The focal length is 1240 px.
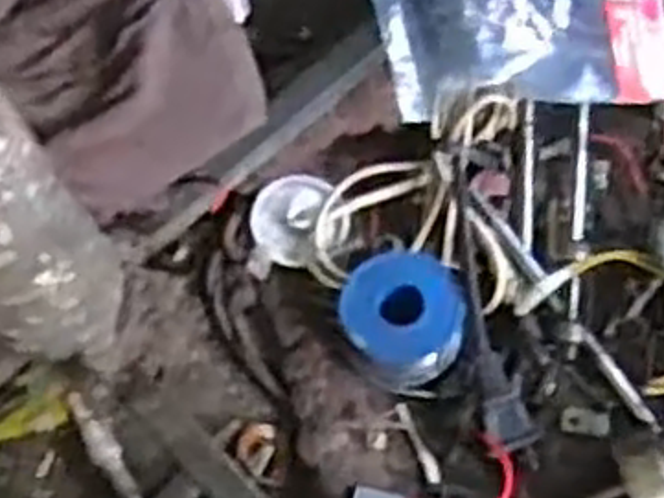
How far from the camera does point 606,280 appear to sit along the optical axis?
577 mm

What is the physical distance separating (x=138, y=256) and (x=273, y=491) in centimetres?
11.9

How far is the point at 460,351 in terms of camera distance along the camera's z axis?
56.0 cm

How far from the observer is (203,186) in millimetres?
554

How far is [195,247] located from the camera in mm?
604

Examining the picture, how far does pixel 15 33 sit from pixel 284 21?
0.482ft

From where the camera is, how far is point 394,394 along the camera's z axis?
566mm

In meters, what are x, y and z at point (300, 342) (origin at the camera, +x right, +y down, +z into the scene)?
(-0.014, 0.043, 0.580)

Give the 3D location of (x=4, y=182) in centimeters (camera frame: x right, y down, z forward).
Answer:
(-10.2, -2.1, 40.5)

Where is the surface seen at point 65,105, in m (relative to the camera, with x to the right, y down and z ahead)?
(-0.114, -0.062, 0.553)

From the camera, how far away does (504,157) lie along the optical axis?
600 millimetres

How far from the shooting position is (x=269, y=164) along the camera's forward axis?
585 millimetres

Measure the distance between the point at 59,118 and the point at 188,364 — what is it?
13.0 centimetres

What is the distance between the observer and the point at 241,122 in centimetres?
55.1

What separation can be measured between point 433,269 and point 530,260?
46 millimetres

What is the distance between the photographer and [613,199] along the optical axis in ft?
1.941

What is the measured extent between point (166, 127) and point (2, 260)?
136mm

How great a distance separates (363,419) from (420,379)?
1.24 inches

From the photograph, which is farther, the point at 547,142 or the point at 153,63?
the point at 547,142
